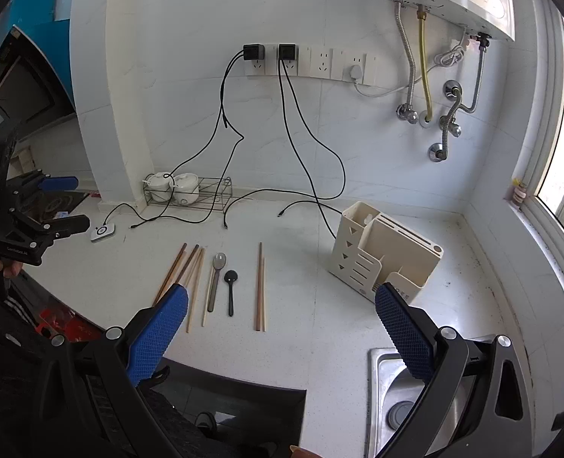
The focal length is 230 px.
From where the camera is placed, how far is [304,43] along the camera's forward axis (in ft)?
1.481

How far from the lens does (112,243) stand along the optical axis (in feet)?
1.918

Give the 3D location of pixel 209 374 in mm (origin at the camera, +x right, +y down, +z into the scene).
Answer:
(-133, 269, 355)

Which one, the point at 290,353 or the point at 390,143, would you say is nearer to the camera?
the point at 290,353

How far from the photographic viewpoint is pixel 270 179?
2.427 feet

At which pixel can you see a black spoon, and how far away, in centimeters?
[230,290], 49.7 centimeters

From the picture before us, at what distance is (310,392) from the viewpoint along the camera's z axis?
331mm

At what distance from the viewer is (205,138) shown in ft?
2.201

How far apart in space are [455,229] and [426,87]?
0.519 metres

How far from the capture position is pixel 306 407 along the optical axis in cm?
30.9

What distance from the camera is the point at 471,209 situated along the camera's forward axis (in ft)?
2.099

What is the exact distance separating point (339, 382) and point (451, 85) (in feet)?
2.530

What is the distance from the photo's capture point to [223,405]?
2.831 feet

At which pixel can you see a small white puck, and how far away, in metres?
(102,231), 0.598 metres

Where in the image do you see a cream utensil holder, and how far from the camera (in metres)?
(382, 251), 0.449 metres

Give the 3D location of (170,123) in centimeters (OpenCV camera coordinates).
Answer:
(-36.4, -34.3, 64.4)

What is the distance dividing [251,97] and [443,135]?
0.539 m

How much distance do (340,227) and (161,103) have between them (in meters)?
0.662

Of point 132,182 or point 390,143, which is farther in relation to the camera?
point 132,182

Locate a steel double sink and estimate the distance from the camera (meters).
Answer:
[403,402], 0.390 meters

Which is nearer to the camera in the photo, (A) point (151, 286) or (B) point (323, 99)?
(A) point (151, 286)
